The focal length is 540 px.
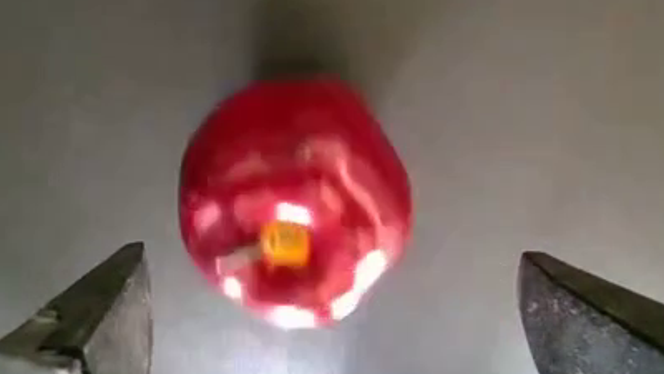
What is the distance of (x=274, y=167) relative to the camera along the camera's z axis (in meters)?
0.133

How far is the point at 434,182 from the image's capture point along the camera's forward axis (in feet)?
0.718

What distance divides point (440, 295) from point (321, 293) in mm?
117

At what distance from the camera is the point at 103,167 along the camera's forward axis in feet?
0.718

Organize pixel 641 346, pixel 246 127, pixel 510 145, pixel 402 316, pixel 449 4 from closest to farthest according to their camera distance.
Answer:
1. pixel 641 346
2. pixel 246 127
3. pixel 449 4
4. pixel 510 145
5. pixel 402 316

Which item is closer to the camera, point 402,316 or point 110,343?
point 110,343

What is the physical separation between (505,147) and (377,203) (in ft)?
0.300

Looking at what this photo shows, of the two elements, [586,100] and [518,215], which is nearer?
[586,100]

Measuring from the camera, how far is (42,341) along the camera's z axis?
64 mm

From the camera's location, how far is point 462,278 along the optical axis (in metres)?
0.240

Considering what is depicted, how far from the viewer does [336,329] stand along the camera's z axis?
256 millimetres

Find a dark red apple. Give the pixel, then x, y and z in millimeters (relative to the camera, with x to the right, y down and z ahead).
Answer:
(292, 201), at (-10, 4, 134)

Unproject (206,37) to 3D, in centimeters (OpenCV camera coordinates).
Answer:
(-4.5, -5.4, 19.4)

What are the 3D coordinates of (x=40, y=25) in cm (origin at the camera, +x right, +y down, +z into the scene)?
(-10.6, -5.9, 19.3)

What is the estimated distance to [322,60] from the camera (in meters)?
0.197

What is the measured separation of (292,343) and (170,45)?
0.148 m

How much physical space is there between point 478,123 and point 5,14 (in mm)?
179

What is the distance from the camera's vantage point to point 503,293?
0.244 m
